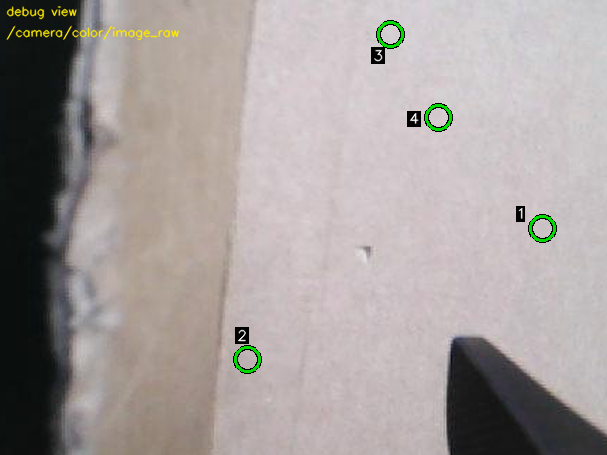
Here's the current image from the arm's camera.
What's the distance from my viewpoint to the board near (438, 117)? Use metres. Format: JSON {"estimate_m": 0.206}
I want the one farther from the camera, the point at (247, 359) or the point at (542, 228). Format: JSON {"estimate": "point at (542, 228)"}
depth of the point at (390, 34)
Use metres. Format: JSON {"estimate_m": 0.192}
